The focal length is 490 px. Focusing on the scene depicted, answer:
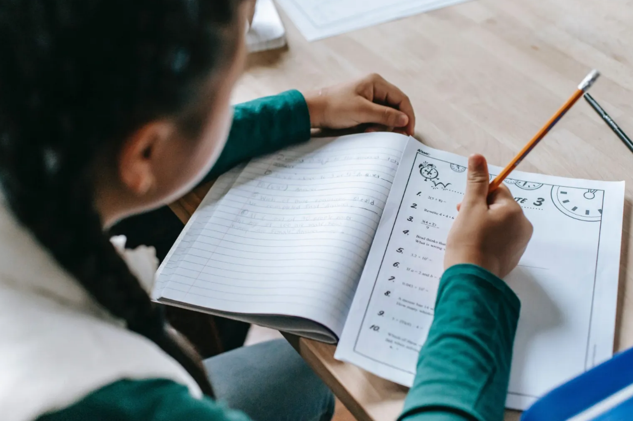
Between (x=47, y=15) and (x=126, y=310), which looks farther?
(x=126, y=310)

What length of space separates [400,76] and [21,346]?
23.3 inches

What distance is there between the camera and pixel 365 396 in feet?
1.29

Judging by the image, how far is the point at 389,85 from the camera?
0.65 m

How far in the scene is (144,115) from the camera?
29 cm

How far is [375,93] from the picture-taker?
653 mm

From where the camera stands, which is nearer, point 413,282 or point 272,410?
point 413,282

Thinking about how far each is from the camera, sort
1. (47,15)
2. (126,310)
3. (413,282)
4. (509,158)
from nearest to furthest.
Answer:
(47,15) → (126,310) → (413,282) → (509,158)

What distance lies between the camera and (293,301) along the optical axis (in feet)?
1.42

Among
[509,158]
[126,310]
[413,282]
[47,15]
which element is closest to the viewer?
[47,15]

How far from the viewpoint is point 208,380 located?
0.51 metres

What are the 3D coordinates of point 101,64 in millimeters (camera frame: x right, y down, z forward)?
(-111, -75, 254)

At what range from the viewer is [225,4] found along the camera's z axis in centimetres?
31

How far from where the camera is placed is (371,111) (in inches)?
24.5

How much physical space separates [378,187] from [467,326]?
19 cm

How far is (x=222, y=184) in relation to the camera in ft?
1.94

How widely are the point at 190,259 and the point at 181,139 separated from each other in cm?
19

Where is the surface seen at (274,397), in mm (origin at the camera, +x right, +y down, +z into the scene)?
(-52, 234, 620)

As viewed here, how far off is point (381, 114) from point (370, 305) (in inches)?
10.9

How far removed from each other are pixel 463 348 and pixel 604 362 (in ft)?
0.33

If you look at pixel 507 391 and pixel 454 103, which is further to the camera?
pixel 454 103

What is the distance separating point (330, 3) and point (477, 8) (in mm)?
255

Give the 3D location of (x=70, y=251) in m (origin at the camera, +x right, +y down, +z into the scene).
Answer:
(-0.16, 0.03, 0.32)
